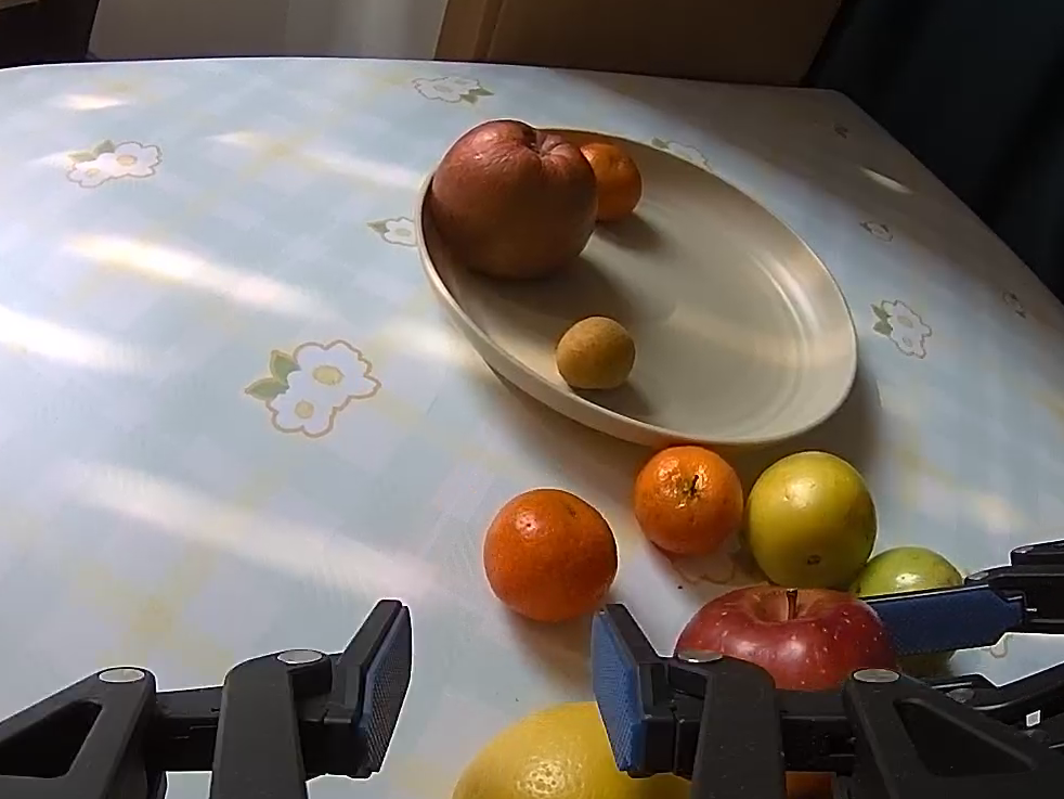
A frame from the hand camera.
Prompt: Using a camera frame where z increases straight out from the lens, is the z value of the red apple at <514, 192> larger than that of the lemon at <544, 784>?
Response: yes

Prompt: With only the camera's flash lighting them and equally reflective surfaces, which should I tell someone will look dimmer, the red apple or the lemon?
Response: the red apple

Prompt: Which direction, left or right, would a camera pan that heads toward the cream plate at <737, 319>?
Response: right

